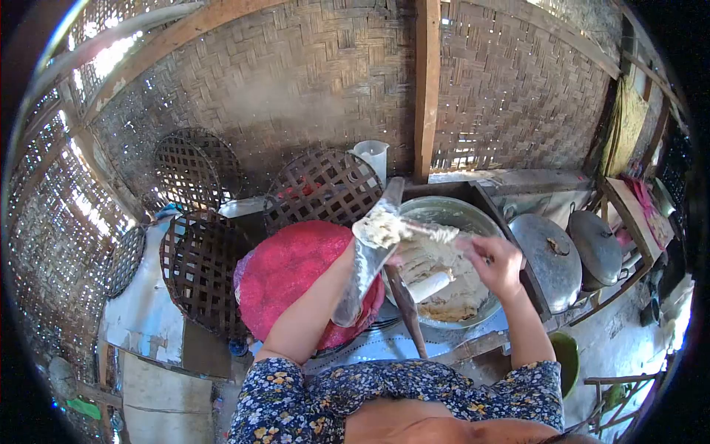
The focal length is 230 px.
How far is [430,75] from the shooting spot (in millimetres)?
505

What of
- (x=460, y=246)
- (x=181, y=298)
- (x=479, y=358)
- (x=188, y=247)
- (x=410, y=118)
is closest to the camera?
(x=460, y=246)

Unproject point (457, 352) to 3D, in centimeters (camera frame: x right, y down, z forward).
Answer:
(29.9, 37.8, 53.7)

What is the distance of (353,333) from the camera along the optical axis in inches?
16.65

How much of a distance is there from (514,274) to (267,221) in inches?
27.73

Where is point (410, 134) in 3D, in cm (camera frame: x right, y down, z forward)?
(20.0, -31.9, 75.7)

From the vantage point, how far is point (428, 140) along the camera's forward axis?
67.9cm

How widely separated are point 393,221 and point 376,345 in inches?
17.28

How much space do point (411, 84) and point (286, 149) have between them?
0.48m

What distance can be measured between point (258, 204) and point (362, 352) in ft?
2.21

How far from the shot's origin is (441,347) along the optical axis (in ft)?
1.82

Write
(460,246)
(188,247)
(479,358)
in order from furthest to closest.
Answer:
(479,358)
(188,247)
(460,246)

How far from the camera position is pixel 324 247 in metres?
0.57

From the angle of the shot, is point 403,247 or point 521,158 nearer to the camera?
point 403,247

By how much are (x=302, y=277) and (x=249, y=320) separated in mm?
168

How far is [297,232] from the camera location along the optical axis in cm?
60.8

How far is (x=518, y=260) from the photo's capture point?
0.30 metres

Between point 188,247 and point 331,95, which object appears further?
point 331,95

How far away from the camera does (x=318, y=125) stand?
692mm

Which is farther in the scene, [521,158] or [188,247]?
[521,158]

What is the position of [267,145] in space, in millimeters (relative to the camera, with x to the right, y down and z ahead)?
(-307, -273, 726)

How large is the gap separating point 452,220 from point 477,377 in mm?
1040

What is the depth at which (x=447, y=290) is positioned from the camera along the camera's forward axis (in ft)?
2.03
